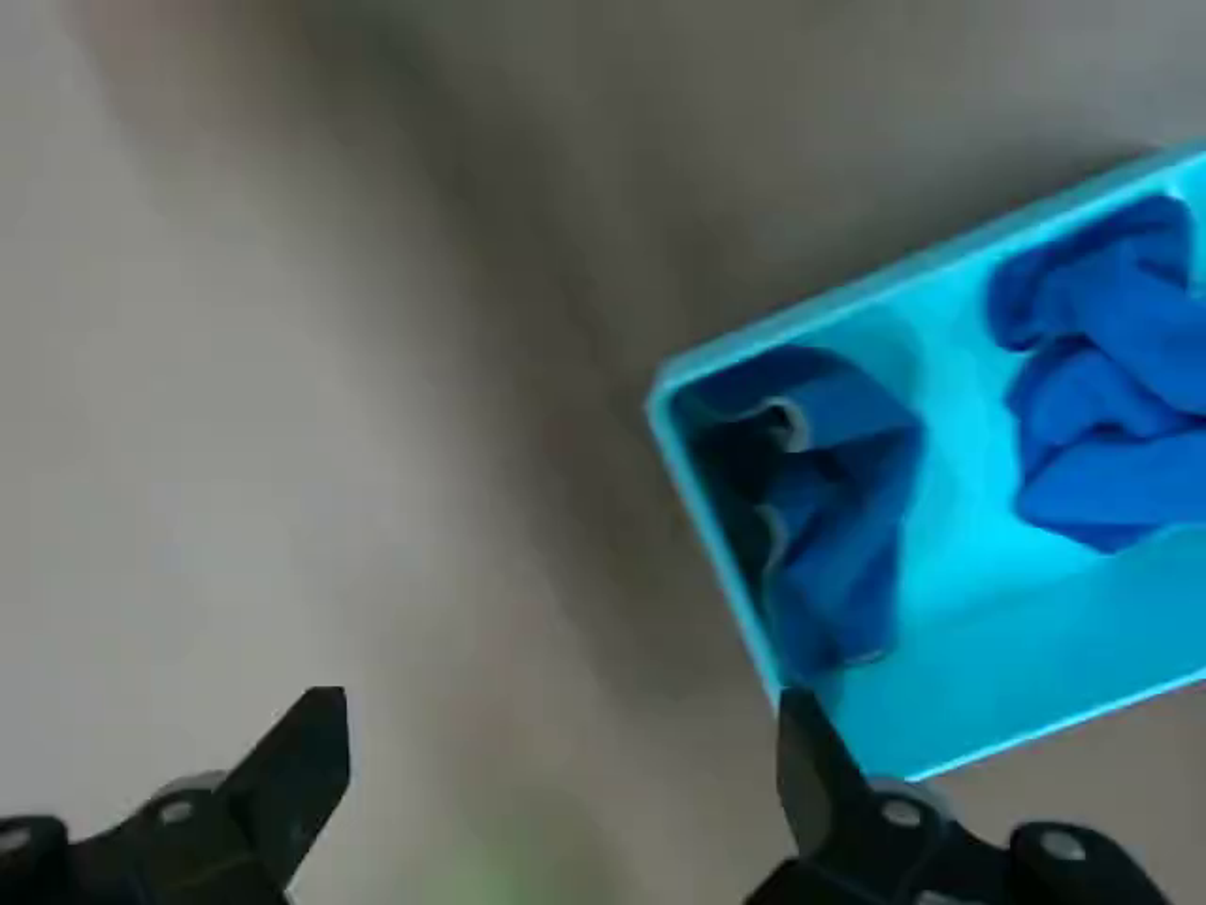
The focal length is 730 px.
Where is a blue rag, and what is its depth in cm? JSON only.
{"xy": [1107, 396], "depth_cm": 37.6}
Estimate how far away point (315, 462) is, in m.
0.42
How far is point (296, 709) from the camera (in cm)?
12.9
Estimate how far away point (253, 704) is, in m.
0.46
